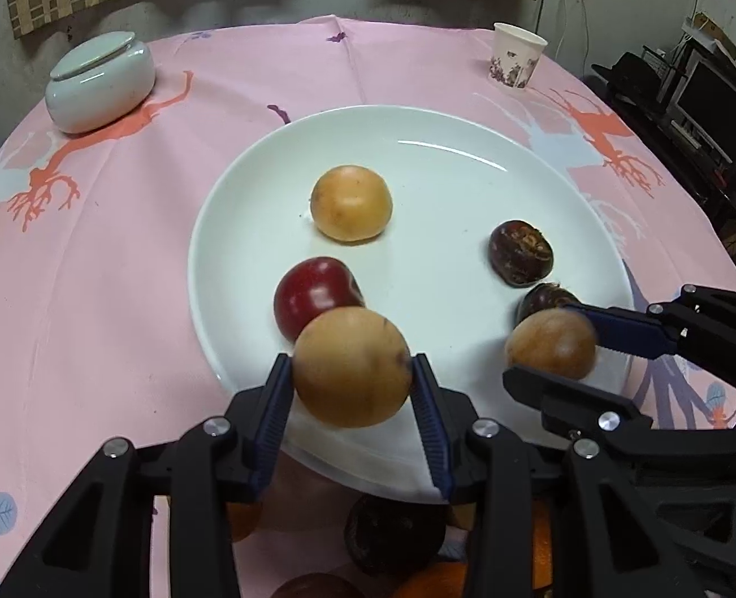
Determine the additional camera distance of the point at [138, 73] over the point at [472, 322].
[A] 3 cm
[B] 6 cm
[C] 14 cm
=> B
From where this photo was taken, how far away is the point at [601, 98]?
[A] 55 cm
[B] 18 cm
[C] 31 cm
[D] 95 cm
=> D
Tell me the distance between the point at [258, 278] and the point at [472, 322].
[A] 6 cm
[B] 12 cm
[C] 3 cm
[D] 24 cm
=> B
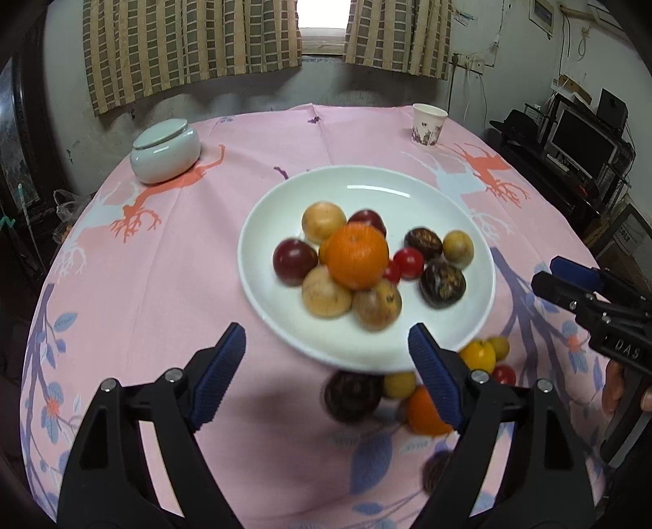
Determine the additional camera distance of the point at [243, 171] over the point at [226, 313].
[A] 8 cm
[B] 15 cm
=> B
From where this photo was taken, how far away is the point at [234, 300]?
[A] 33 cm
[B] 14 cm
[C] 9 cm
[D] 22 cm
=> D
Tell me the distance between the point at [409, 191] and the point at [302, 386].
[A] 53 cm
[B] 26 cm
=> B
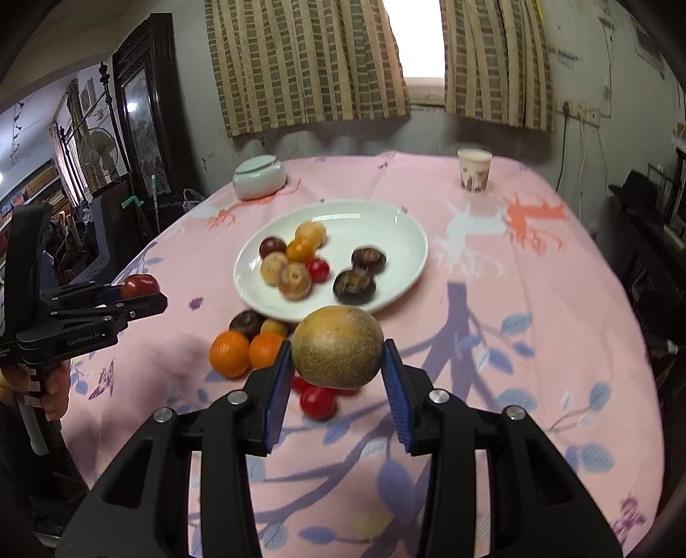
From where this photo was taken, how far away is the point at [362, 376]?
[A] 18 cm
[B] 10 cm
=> B
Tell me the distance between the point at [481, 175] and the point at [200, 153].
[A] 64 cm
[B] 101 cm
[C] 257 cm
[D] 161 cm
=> D
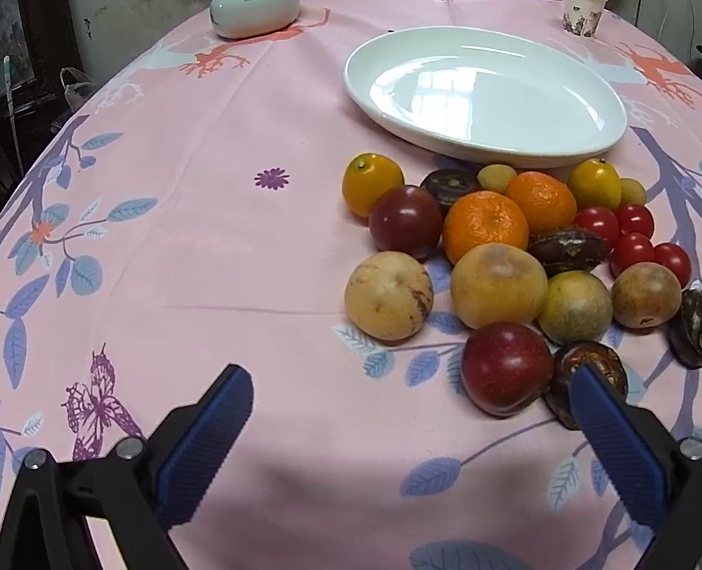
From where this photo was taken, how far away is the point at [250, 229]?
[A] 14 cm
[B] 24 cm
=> B
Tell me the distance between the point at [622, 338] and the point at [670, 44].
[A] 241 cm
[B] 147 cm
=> B
